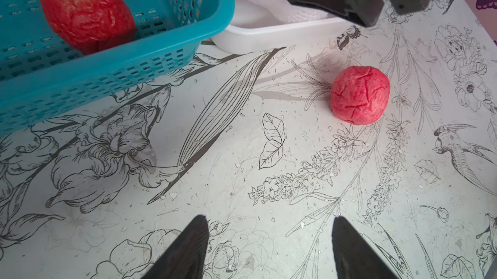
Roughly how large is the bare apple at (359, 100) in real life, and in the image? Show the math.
Real span ≈ 6.7 cm
Opposite edges: (358, 125), (361, 66)
Span in the image = sqrt((361 - 358)^2 + (125 - 66)^2) = 59 px
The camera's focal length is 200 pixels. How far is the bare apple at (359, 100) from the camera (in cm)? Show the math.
Distance = focal length * real span / span in the image = 200 * 6.7 / 59 = 22.7 cm
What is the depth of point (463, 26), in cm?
43.9
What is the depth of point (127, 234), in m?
0.191
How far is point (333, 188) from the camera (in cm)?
26.1
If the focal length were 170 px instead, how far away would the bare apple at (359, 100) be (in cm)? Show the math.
Distance = focal length * real span / span in the image = 170 * 6.7 / 59 = 19.3 cm
